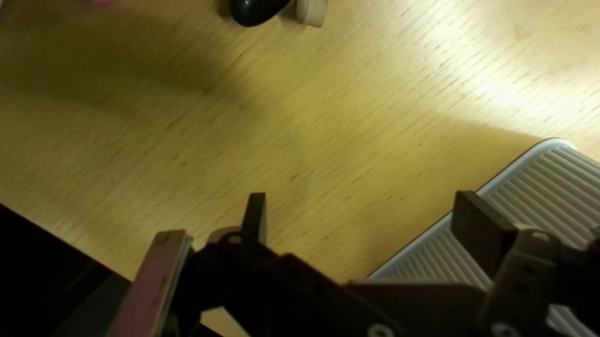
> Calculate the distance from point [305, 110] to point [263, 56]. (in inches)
1.9 inches
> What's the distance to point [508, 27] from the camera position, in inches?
9.7 inches
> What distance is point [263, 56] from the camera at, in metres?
0.242 metres
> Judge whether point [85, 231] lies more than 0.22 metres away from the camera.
yes
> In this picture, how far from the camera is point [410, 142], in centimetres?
27.9 centimetres
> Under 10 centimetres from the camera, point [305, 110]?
no
